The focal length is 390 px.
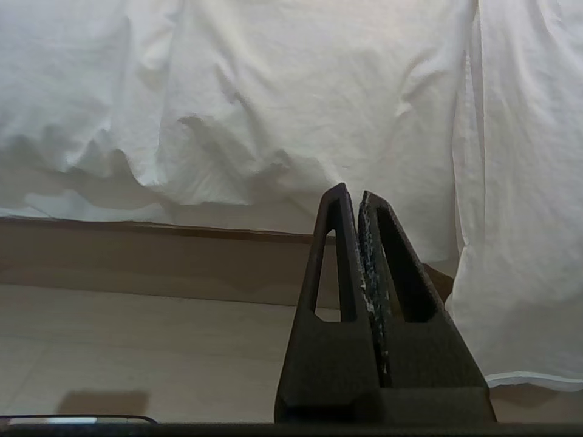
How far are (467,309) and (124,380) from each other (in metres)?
0.659

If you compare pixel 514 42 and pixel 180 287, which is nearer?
pixel 514 42

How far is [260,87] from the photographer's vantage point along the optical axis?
0.402m

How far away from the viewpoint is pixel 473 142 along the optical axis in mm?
363

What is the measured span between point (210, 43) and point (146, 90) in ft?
0.297

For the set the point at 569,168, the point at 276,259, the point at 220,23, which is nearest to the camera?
the point at 569,168

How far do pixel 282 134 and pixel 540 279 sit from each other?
0.949 ft

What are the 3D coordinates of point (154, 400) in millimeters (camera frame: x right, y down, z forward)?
(-247, 331, 740)

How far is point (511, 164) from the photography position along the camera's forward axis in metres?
0.344

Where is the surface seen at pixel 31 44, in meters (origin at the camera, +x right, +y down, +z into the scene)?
(-0.288, -0.194, 0.467)

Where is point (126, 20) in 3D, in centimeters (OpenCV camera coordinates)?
(-18.6, -22.5, 46.7)

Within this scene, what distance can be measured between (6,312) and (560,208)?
3.468 feet

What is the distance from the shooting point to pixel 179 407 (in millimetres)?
725

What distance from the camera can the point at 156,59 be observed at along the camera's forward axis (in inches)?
18.05

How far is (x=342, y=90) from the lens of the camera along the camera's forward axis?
1.276 ft

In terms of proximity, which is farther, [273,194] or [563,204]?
[273,194]

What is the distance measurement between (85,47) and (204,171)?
0.191 meters

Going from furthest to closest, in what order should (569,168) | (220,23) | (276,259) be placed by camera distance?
(276,259) > (220,23) > (569,168)

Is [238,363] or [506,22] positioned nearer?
[506,22]

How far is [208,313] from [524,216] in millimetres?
687

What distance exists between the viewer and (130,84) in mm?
459

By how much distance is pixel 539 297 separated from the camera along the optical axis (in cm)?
36.5

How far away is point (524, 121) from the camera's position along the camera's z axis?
333 mm
